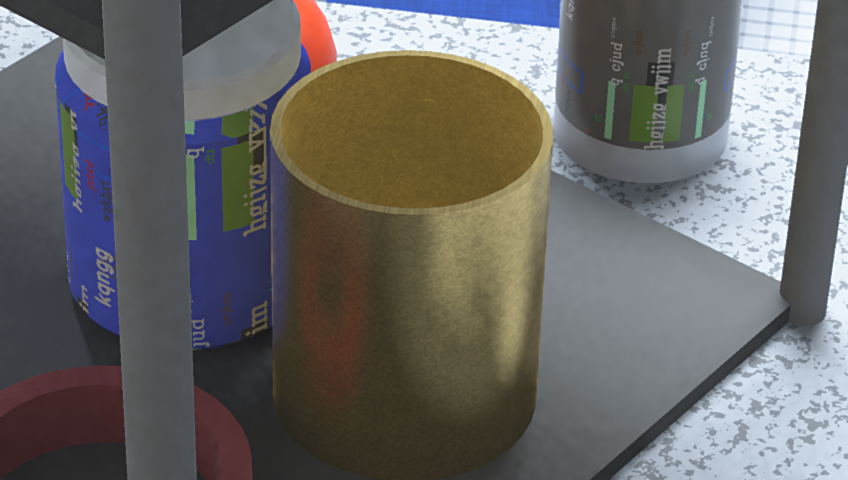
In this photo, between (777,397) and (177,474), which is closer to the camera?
(177,474)

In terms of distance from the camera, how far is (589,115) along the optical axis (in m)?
1.013

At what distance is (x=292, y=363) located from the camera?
0.876 metres

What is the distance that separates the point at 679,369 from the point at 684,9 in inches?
5.21

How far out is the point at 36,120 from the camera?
3.378 feet

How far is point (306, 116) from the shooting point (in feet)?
2.872

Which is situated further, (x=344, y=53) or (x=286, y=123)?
(x=344, y=53)

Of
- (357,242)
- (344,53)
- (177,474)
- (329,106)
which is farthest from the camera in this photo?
(344,53)

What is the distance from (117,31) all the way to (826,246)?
0.399 m

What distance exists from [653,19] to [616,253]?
0.270ft

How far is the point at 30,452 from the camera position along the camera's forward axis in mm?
883

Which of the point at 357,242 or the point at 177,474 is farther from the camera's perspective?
the point at 357,242

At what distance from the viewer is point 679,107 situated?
100.3 cm

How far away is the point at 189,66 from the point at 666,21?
193mm

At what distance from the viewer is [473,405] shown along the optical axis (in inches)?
34.21

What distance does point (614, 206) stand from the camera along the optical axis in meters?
0.997

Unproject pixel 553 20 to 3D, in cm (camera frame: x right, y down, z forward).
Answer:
(10.2, -17.3, 222.0)

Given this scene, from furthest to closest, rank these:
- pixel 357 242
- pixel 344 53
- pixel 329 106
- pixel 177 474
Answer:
pixel 344 53 > pixel 329 106 > pixel 357 242 > pixel 177 474

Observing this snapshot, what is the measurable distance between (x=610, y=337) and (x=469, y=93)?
4.20 inches

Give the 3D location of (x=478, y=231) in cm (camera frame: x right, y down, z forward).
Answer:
(1.6, -0.2, 82.7)

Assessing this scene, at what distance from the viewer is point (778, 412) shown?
3.030 ft

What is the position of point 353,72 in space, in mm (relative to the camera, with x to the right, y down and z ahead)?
(-22, -52, 880)
